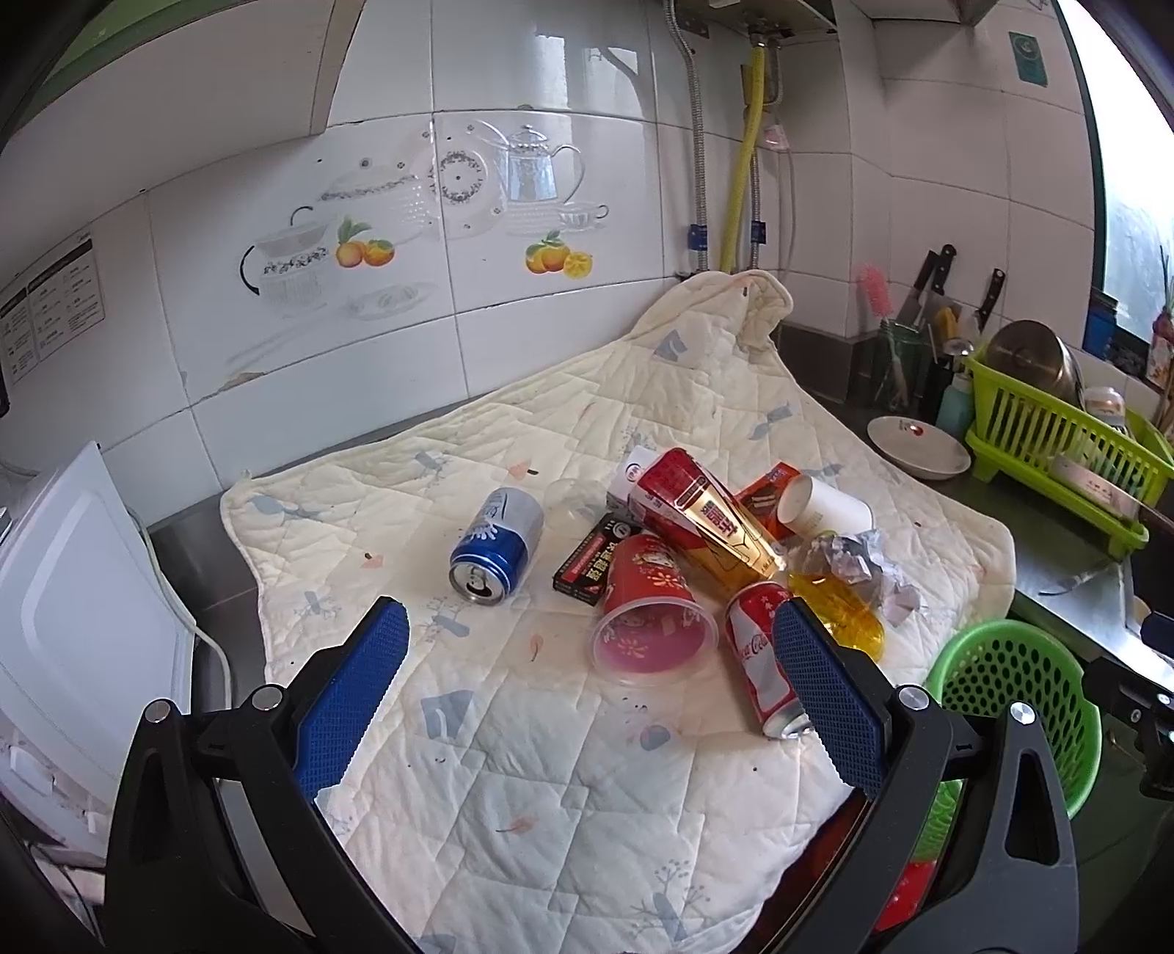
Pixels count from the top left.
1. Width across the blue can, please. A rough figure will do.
6 cm
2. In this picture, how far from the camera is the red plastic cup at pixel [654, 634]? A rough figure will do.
36 cm
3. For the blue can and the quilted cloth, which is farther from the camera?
the blue can
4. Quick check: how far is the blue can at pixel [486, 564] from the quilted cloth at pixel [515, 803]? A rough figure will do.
20 cm
